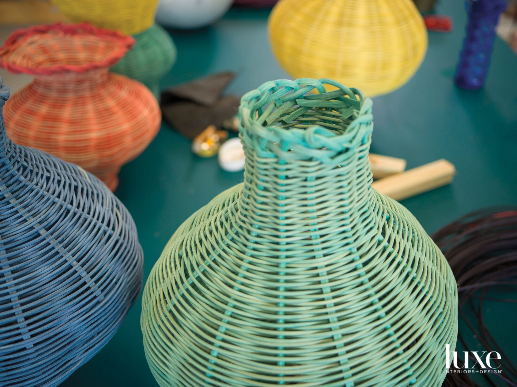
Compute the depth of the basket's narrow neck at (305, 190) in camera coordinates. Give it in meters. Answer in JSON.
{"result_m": 0.409}

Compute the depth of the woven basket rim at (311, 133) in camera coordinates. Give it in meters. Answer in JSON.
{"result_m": 0.393}

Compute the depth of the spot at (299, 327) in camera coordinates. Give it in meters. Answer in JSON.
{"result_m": 0.413}

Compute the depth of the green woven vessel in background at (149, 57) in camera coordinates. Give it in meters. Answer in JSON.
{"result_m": 0.849}

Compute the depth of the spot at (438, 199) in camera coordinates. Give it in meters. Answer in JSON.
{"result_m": 0.766}

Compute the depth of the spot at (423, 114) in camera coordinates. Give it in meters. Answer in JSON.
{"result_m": 0.941}

